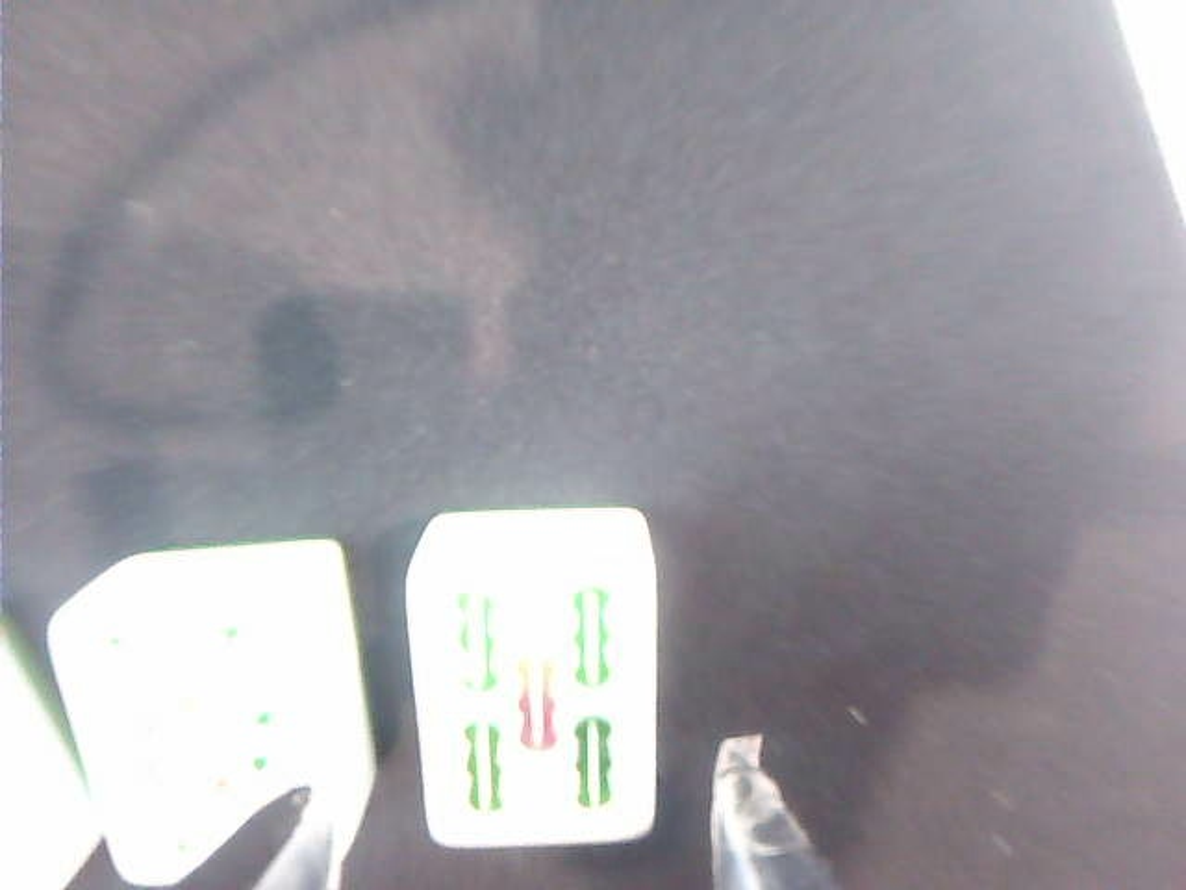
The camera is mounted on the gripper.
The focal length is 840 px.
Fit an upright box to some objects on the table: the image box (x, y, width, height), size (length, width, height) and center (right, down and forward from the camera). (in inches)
- white mahjong tile: [408, 508, 248, 339], [1.7, 1.3, 0.9], [-0.3, 1.3, 5.0] in

